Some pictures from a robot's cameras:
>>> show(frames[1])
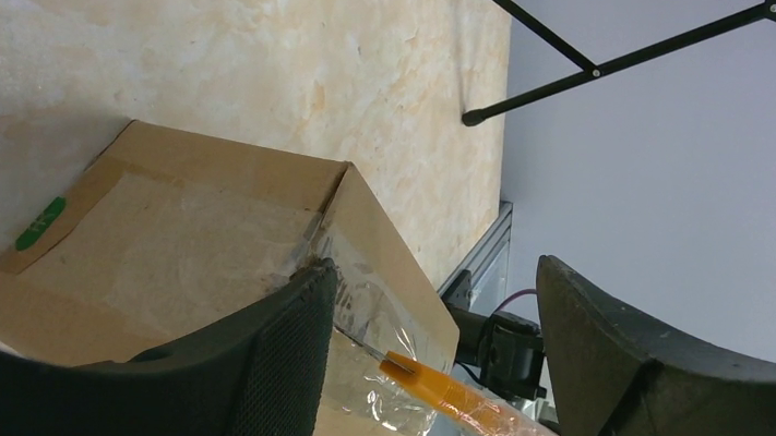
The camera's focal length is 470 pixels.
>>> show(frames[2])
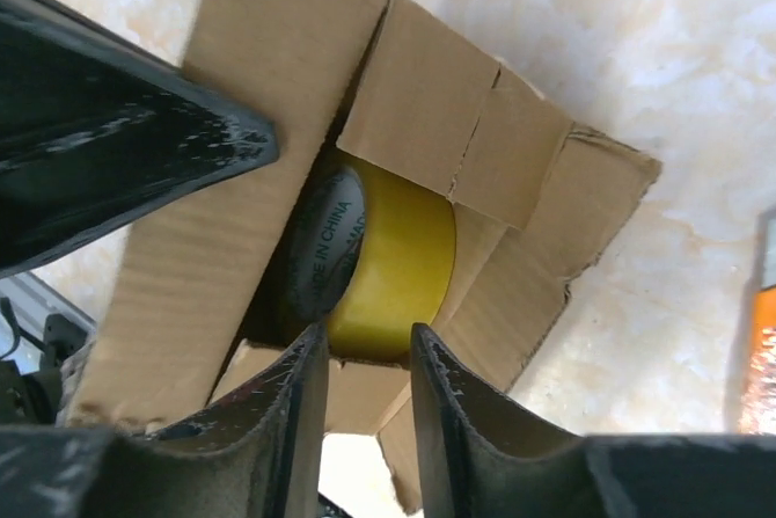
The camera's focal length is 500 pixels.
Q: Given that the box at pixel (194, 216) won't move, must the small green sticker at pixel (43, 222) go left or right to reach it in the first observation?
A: Right.
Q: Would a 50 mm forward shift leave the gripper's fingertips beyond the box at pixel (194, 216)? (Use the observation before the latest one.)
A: Yes.
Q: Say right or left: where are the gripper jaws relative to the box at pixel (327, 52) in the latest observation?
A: Right.
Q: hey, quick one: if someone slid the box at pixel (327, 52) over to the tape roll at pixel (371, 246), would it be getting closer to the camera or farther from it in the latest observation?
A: Farther.
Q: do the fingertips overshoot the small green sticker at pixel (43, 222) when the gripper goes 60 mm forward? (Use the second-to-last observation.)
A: Yes.
